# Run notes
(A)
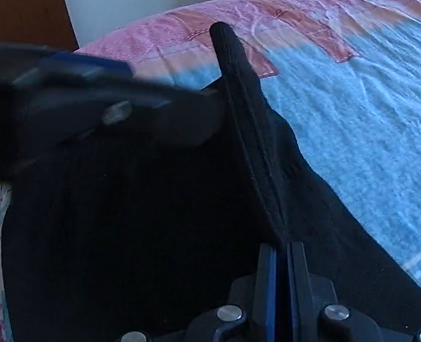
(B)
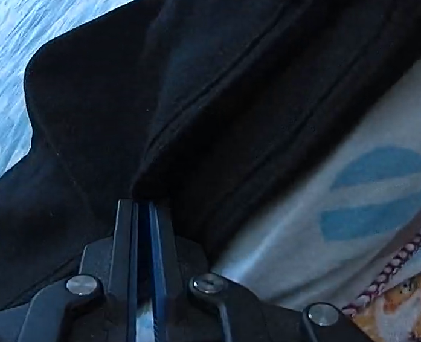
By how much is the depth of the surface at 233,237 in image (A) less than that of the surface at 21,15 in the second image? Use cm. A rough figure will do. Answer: 32 cm
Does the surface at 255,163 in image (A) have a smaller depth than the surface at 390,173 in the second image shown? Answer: no
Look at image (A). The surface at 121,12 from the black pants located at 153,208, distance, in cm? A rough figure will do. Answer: 195 cm
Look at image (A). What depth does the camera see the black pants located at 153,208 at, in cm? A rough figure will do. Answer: 20 cm
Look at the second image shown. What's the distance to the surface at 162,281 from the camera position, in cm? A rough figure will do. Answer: 8 cm
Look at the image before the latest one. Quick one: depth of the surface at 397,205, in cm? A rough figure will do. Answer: 18 cm
